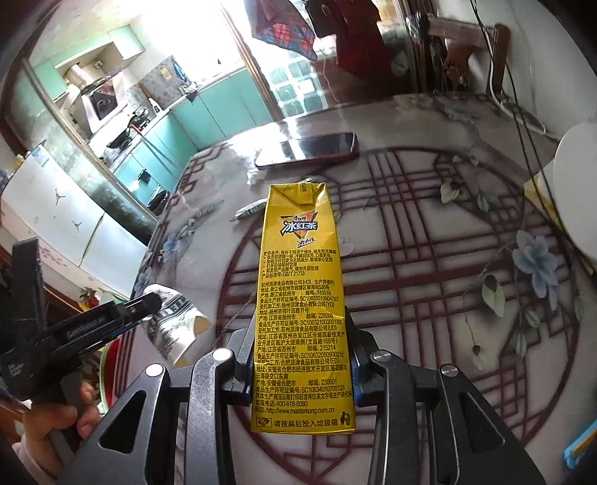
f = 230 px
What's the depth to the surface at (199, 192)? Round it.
around 17 inches

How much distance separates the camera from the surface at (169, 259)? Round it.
around 14 inches

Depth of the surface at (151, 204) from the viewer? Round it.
around 67 inches

